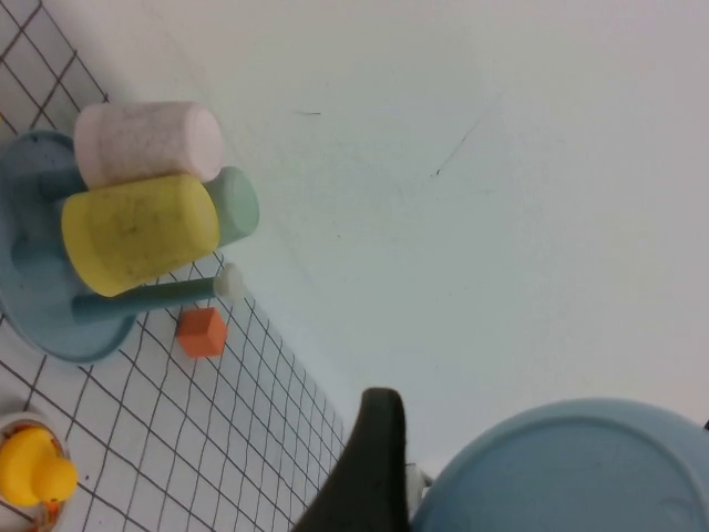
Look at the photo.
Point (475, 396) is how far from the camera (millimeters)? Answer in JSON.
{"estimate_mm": 1056}
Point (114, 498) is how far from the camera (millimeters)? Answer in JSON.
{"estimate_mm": 596}
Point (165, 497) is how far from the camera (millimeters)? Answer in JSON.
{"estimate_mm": 668}
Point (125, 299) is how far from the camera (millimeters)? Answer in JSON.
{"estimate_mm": 576}
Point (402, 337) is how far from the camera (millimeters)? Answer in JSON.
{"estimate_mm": 969}
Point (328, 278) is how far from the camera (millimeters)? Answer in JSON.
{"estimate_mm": 895}
